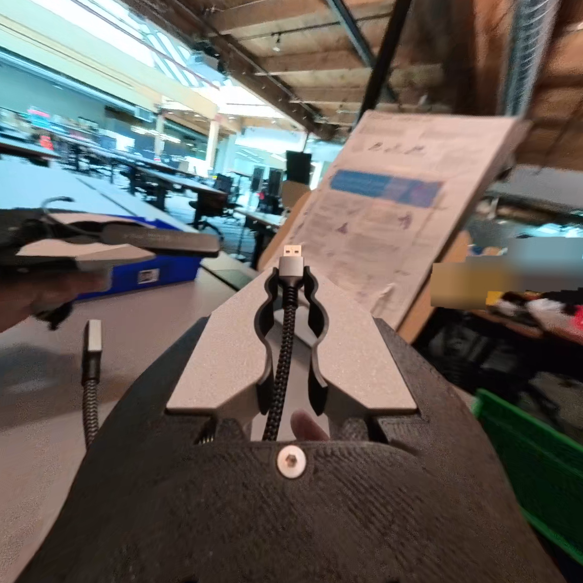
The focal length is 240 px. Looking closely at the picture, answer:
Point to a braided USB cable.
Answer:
(282,356)

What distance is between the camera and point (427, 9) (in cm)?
207.7

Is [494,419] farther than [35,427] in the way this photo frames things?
Yes

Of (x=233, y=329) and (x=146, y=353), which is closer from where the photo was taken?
(x=233, y=329)

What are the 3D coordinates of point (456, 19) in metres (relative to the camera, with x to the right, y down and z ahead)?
(1.481, -2.437, 2.194)

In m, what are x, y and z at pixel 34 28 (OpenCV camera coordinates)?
(-4.141, -4.228, 3.935)

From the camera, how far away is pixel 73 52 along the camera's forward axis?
4342 millimetres

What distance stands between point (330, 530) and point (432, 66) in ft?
18.55

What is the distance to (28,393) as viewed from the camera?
0.26m

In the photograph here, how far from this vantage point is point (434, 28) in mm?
2239

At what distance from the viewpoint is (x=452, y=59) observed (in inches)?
101.77

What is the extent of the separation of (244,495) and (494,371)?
2.24 metres

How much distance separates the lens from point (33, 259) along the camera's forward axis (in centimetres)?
21.1

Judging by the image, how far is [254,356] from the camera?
0.08 meters

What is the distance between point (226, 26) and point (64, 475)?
608.7 centimetres

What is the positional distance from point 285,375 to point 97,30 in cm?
715.5

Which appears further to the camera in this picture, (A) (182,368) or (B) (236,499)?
(A) (182,368)

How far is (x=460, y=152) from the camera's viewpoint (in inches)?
16.96

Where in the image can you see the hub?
(158,238)
